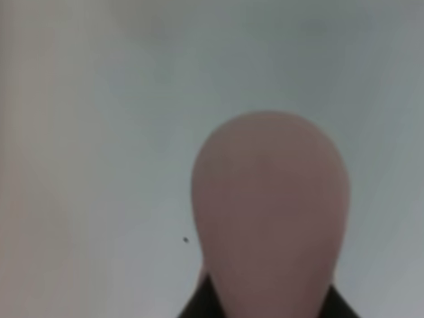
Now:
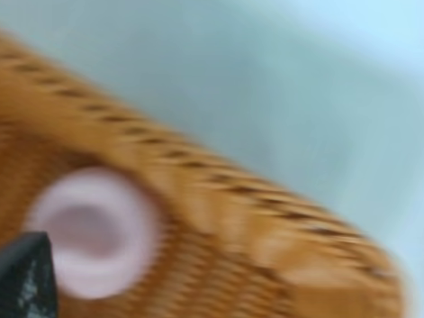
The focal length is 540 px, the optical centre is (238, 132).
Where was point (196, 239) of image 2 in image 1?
out of view
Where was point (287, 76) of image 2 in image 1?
out of view
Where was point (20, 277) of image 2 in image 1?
on the gripper
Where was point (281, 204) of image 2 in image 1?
out of view
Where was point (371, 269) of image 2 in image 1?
out of view
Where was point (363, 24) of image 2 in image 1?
out of view
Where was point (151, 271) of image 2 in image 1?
out of view
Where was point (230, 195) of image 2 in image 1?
out of view
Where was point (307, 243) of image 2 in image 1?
out of view
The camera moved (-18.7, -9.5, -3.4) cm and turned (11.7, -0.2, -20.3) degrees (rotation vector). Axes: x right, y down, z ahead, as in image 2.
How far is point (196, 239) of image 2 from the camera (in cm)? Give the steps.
Same point in image 1: out of view, so can't triangulate
Depth by eye ≈ 32.0 cm
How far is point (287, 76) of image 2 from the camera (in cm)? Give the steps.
Same point in image 1: out of view, so can't triangulate
Depth by eye ≈ 33.7 cm
